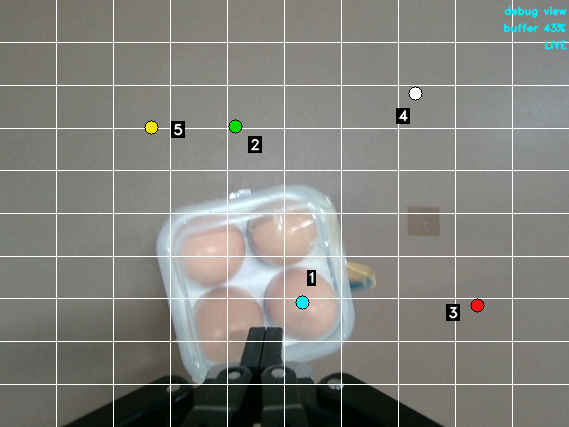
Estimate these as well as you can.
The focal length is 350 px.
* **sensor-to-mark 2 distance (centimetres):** 24.6
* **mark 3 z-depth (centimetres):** 28.3
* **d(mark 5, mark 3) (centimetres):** 28.7
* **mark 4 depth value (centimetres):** 28.5
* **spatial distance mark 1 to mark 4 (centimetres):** 20.0
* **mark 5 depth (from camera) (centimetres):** 23.3
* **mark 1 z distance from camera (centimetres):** 19.9
